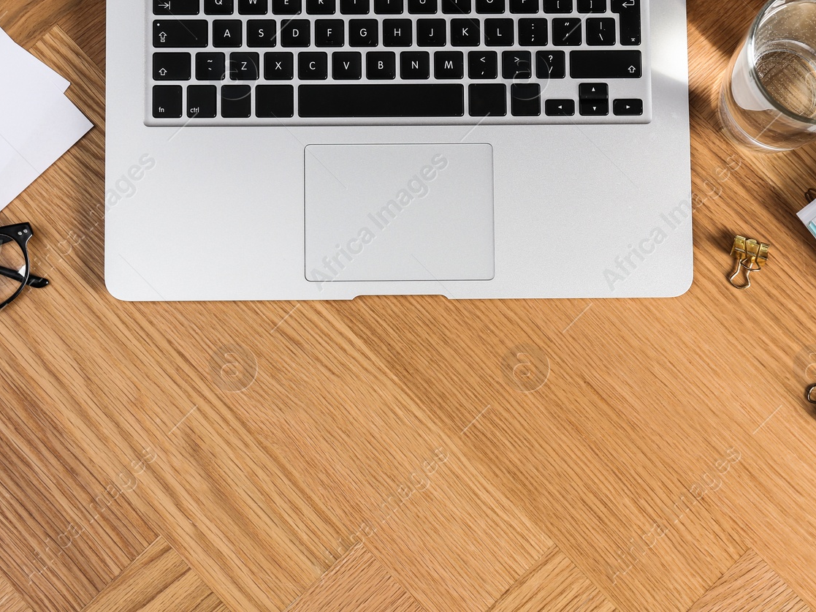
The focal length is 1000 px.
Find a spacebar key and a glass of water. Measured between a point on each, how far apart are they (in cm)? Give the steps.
Spacebar key: at (380, 100), depth ~ 54.5 cm
Glass of water: at (806, 67), depth ~ 55.2 cm
Gap across the image ~ 23.7 cm
Depth gap = 55.2 - 54.5 = 0.7 cm
Straight-line distance = sqrt(gap across the image**2 + depth gap**2) = sqrt(23.7**2 + 0.7**2) = 23.7 cm
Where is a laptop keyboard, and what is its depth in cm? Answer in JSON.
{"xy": [398, 26], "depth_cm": 54.6}
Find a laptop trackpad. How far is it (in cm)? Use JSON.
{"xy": [399, 211], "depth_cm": 54.5}
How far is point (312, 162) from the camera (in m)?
0.546
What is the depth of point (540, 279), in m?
0.545
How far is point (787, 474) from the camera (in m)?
0.558
